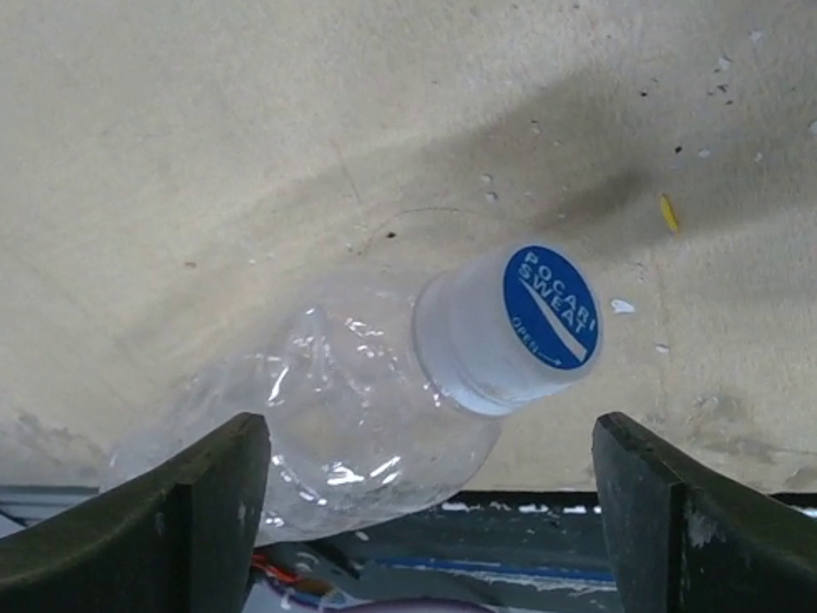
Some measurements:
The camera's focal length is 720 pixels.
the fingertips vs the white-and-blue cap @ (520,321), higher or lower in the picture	lower
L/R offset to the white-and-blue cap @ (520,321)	right 0.6 in
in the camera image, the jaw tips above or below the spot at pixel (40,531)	above
